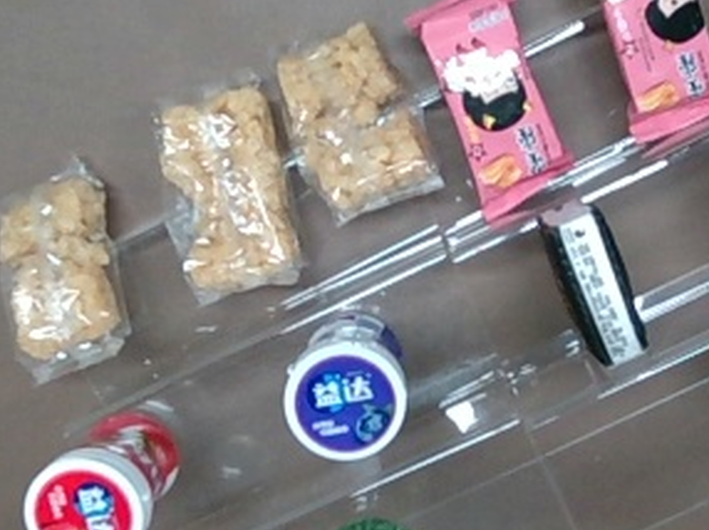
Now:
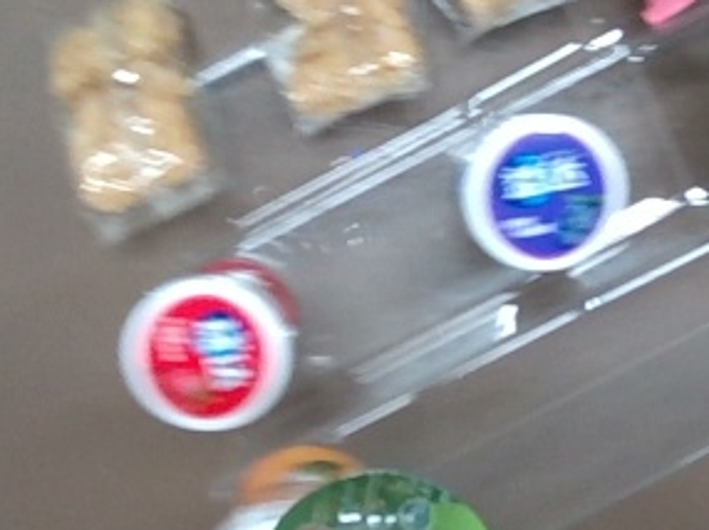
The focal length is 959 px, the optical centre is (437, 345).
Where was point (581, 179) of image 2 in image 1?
[368, 393]
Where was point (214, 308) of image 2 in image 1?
[86, 480]
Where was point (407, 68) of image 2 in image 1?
[280, 262]
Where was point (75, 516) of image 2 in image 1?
out of view
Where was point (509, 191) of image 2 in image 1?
[316, 401]
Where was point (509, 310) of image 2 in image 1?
hidden
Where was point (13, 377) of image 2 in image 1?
out of view
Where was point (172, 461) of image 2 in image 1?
out of view
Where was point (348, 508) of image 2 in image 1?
out of view
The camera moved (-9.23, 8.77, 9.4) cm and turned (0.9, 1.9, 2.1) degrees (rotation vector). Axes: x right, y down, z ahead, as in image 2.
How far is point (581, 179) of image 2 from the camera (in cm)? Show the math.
Same point in image 1: (368, 393)
Lens distortion: small
Without the rotation = (368, 393) rotated by (-0.9, -1.9, -2.1) degrees = (338, 411)
Shift in x = 338 - 581 = -243 px
Pixels from centre = 338 - 437 = -99 px
Depth = (focal length * move right - pixels from centre * move ahead) / shift = (959 * (-9.23) - (-99) * 9.4) / (-243) = (-8851.57 - (-930.6)) / (-243) = -7920.97 / (-243) = 32.6 cm
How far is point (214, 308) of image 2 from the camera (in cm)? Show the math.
Same point in image 1: (86, 480)
Lens distortion: small
Without the rotation = (86, 480) rotated by (-0.9, -1.9, -2.1) degrees = (54, 511)
Shift in y = 511 - 308 = 203 px
Pixels from centre = 511 - 345 = 166 px
Depth = (focal length * move down - pixels from centre * move ahead) / shift = (959 * 8.77 - 166 * 9.4) / 203 = (8410.43 - 1560.4) / 203 = 6850.03 / 203 = 33.7 cm
